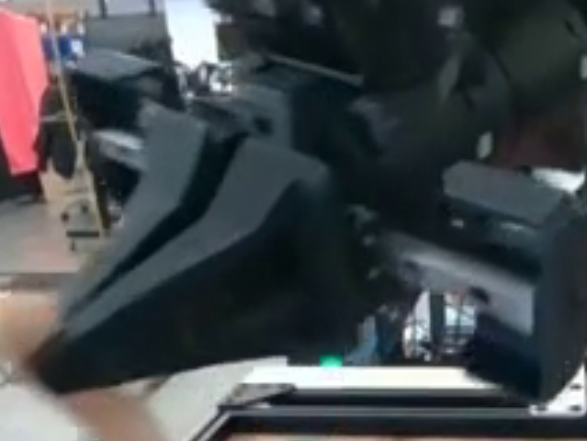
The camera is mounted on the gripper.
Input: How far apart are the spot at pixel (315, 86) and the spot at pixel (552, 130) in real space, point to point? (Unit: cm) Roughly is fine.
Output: About 9cm
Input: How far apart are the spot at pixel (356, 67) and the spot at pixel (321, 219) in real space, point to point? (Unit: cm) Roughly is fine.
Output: About 4cm
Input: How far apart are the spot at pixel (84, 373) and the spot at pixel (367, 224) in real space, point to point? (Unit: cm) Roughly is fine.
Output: About 8cm
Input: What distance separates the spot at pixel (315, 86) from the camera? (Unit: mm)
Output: About 252mm
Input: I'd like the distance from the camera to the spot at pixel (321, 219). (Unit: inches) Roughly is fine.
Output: About 9in
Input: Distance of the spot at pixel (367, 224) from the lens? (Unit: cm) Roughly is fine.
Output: About 23cm
